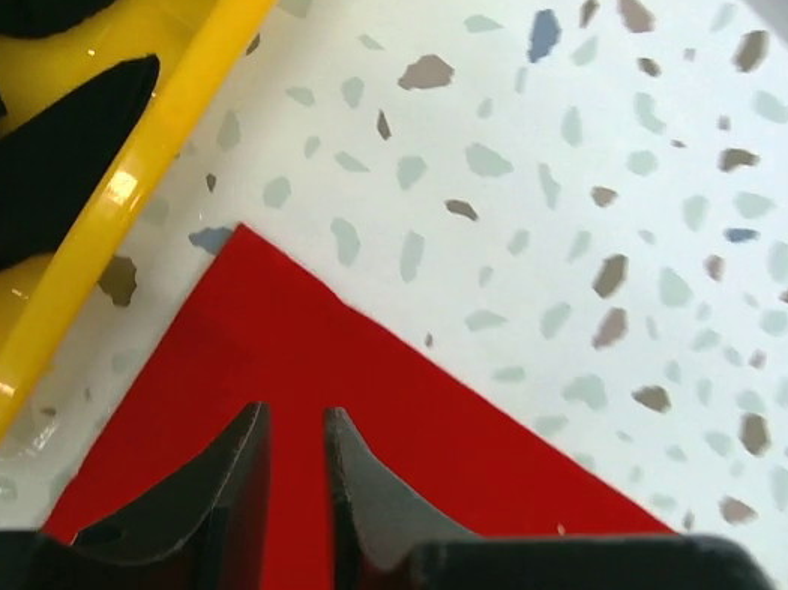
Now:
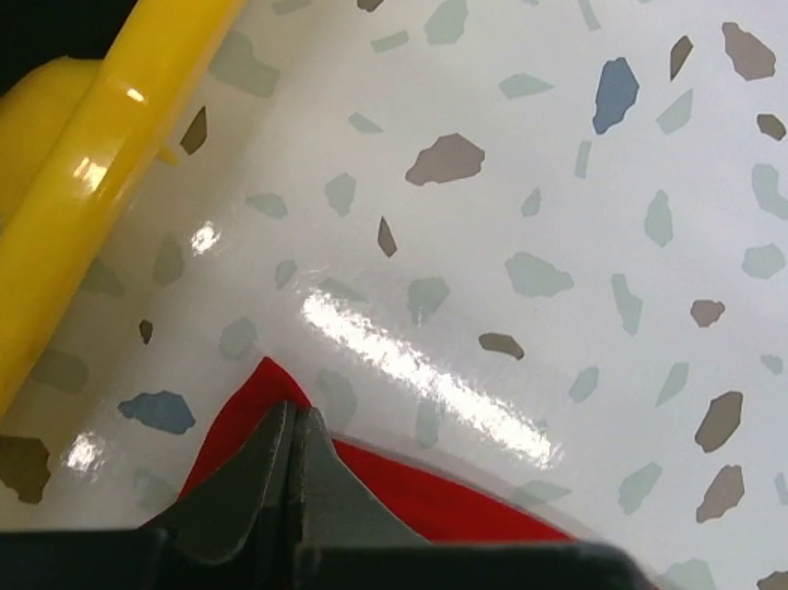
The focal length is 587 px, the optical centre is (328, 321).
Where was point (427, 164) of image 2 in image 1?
[412, 74]
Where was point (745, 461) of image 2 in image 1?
[626, 305]
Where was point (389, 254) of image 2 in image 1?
[385, 137]
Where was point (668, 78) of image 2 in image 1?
[580, 27]
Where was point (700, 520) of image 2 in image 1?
[595, 346]
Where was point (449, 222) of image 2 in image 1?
[427, 118]
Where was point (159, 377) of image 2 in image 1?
[218, 216]
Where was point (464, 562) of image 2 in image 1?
on the gripper
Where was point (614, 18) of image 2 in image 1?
out of view
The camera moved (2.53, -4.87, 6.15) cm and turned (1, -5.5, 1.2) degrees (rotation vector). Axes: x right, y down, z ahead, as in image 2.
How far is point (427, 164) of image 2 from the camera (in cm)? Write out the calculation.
Match in image 1: (412, 74)
Lens distortion: small
With the camera's turn undone = (412, 74) rotated by (-1, 5.5, -1.2) degrees = (464, 79)
Shift in y = 79 - 164 = -85 px
Pixels from centre = 79 - 321 = -242 px
Depth = (focal length × move down - pixels from centre × move ahead) / shift = (587 × (-4.87) - (-242) × 6.15) / (-85) = (-2858.69 - (-1488.3)) / (-85) = -1370.39 / (-85) = 16.1 cm
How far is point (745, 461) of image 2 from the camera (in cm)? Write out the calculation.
Match in image 1: (626, 305)
Lens distortion: small
With the camera's turn undone = (626, 305) rotated by (-1, 5.5, -1.2) degrees = (700, 307)
Shift in y = 307 - 461 = -154 px
Pixels from centre = 307 - 321 = -14 px
Depth = (focal length × move down - pixels from centre × move ahead) / shift = (587 × (-4.87) - (-14) × 6.15) / (-154) = (-2858.69 - (-86.1)) / (-154) = -2772.59 / (-154) = 18.0 cm
